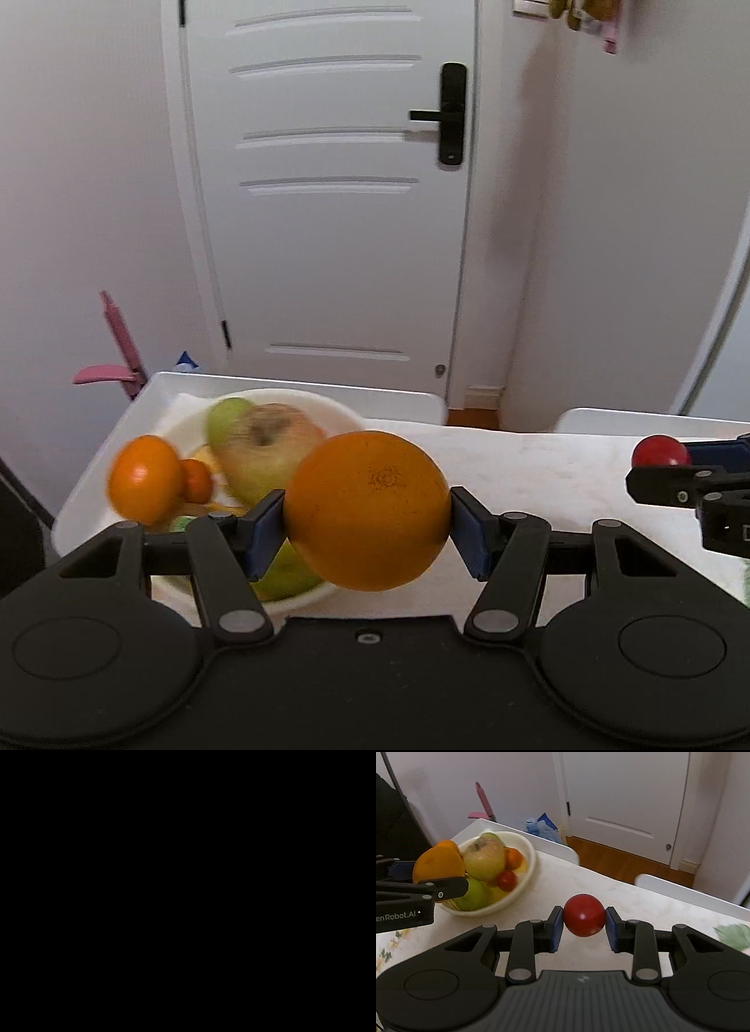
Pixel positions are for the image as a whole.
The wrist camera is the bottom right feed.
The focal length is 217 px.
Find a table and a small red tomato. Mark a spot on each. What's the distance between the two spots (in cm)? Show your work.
Table: pixel (638, 897), depth: about 31.7 cm
Small red tomato: pixel (584, 919), depth: about 13.3 cm
Offset across the image: about 8.4 cm
Depth offset = 31.7 - 13.3 = 18.4 cm
Total distance = sqrt(offset across the image^2 + depth offset^2) = sqrt(8.4^2 + 18.4^2) = 20.2 cm
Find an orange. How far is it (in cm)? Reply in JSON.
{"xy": [438, 863], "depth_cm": 16.8}
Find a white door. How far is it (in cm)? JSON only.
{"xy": [625, 769], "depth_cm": 109.6}
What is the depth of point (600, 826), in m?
1.48
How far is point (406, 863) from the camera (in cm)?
16.8
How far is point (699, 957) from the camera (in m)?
0.06
